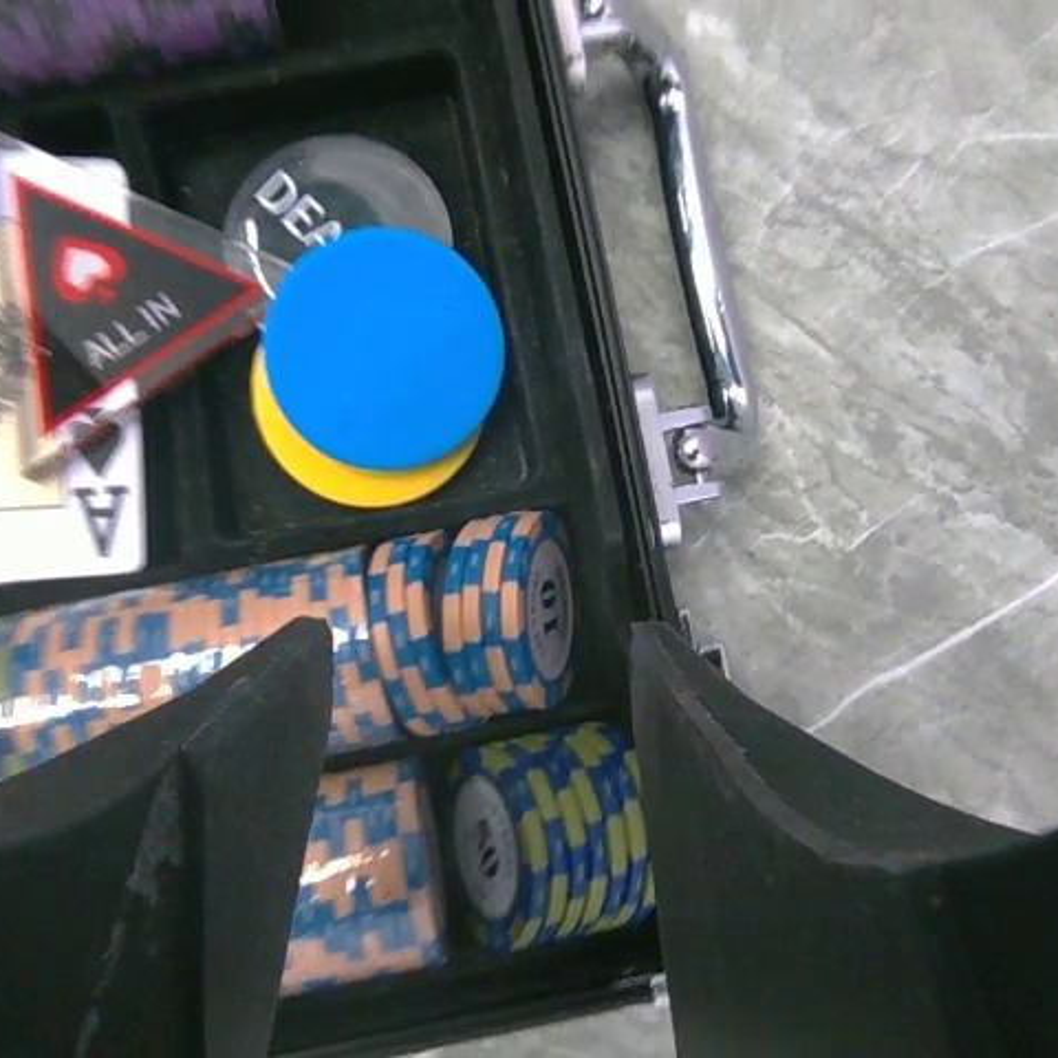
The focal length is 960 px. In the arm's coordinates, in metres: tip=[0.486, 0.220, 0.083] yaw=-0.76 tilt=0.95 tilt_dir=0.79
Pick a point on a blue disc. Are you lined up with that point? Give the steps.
Blue disc: pixel (382, 329)
Where the gripper would land if it went straight down: (479, 637)
Error right in the picture ≈ -0.020 m
Error up in the picture ≈ 0.063 m
Picture right, in the arm's axes = (cos(yaw), sin(yaw)) = (cos(-0.76), sin(-0.76)) = (0.725, -0.689)
Picture up, in the arm's axes = (-sin(yaw), cos(yaw)) = (0.689, 0.725)
Move = error right × picture right + error up × picture up = -0.020 × (0.725, -0.689) + 0.063 × (0.689, 0.725) = (0.029, 0.059) m
New position = tip + move = (0.486, 0.220) + (0.029, 0.059) = (0.515, 0.279) m
Distance to move = √(0.029² + 0.059²) = 0.066 m
Lined up (within 0.02 m)? 0.066 ≥ 0.02, so no
